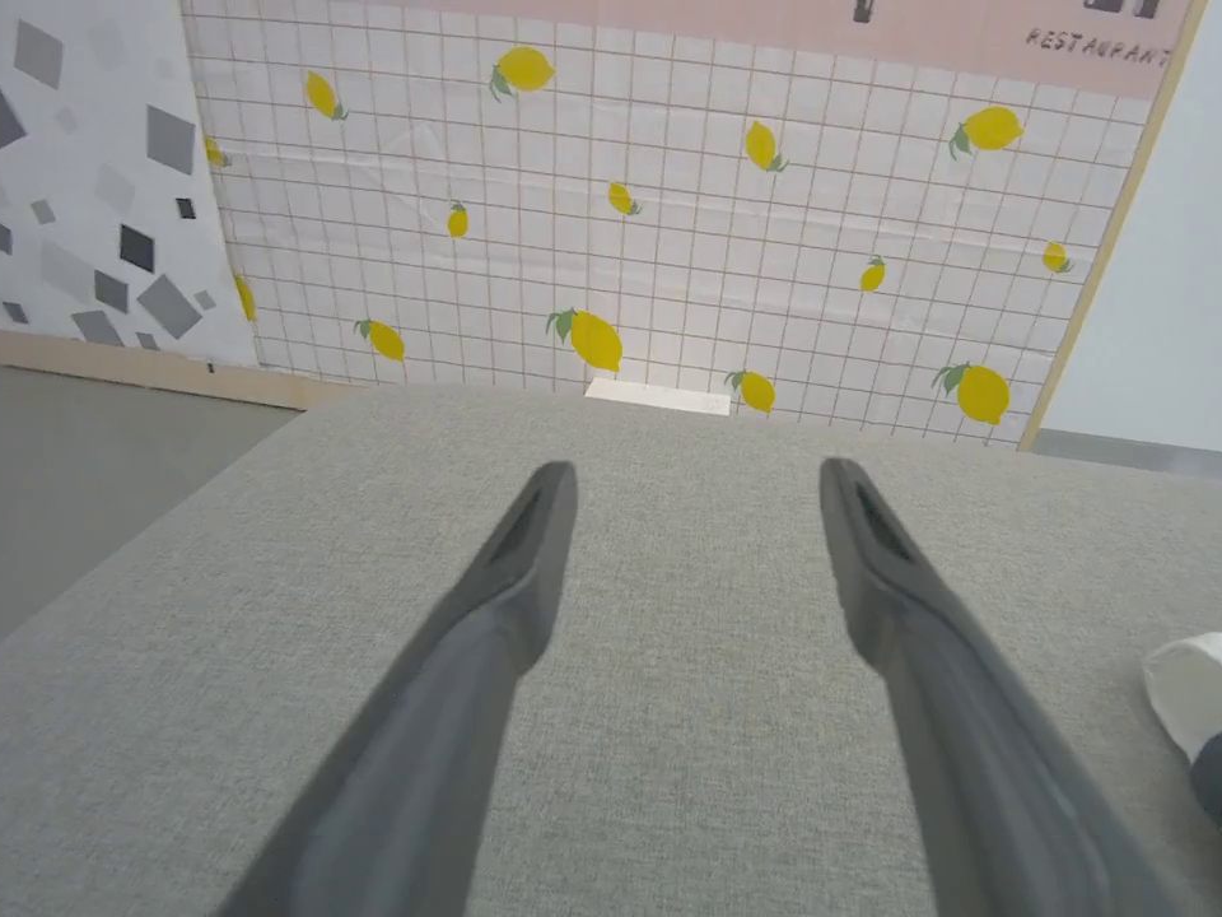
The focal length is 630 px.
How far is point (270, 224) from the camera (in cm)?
92.1
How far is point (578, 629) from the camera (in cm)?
26.3
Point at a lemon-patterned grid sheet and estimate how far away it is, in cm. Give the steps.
Location: (784, 227)
Edge pixels: (215, 177), (1091, 267)
Apparent span = sqrt((1091 - 215)^2 + (267 - 177)^2) = 881 px
Physical span ≈ 124.1 cm
Distance = focal length * physical span / apparent span = 630 * 124.1 / 881 = 88.7 cm
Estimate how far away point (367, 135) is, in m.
0.84
